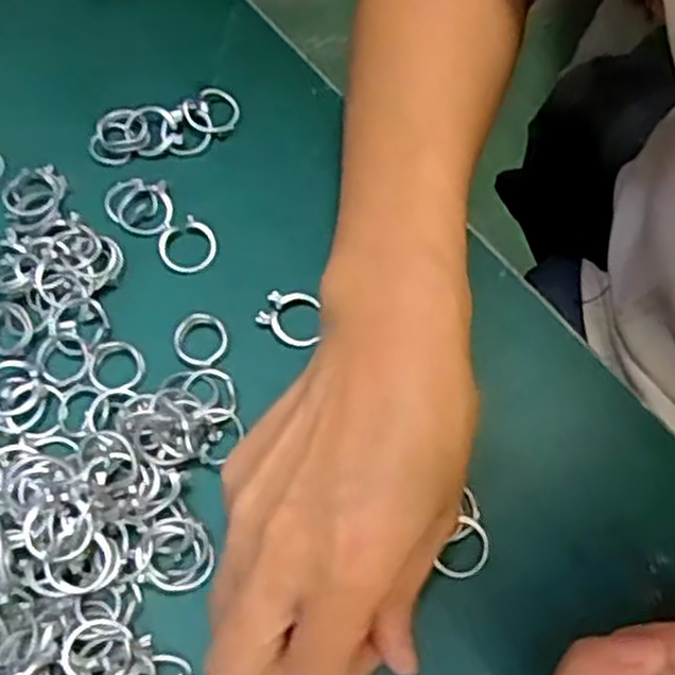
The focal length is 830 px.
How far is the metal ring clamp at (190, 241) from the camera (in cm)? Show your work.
Opposite edges: (156, 245), (218, 245)
Actual span ≈ 2.4 cm
Span in the image = 218 - 156 = 62 px
Depth = focal length · actual span / span in the image = 830 · 2.4 / 62 = 32.1 cm
